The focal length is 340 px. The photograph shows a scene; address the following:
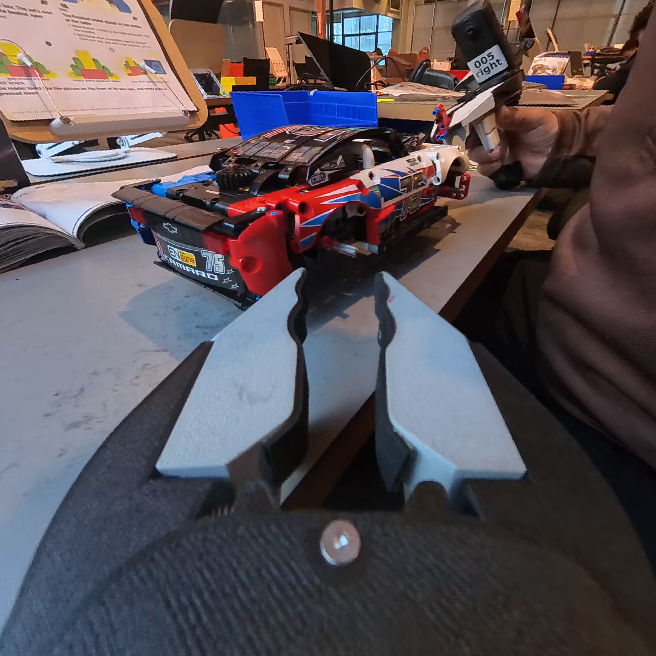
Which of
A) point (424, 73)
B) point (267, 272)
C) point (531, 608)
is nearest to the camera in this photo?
point (531, 608)

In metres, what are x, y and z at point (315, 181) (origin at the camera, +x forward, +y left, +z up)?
(0.178, 0.006, 0.081)

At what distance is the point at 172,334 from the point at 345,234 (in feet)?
0.379

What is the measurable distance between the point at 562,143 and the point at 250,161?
1.272 ft

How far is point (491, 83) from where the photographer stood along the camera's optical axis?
37.0cm

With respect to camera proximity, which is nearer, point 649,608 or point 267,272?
point 649,608

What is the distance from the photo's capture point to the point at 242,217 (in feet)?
0.473

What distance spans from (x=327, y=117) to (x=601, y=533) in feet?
3.025

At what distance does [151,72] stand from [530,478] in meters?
0.755

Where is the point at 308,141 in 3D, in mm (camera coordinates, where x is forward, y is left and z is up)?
(199, 11, 116)

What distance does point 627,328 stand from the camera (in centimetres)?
20.0

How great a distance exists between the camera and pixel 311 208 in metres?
0.166

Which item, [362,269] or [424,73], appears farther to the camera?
[424,73]

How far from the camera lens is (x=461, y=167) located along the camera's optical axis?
0.288 m

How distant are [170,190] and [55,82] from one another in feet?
1.545

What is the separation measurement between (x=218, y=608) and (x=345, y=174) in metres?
0.201

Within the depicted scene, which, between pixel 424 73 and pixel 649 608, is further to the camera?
pixel 424 73

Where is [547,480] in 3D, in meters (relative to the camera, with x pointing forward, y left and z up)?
(0.062, -0.040, -0.027)

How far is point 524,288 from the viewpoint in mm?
348

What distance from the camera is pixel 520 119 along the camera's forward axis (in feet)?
1.196

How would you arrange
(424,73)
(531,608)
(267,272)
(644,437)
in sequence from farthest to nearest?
(424,73), (644,437), (267,272), (531,608)

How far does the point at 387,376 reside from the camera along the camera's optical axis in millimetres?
84

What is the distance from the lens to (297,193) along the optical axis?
0.568 ft
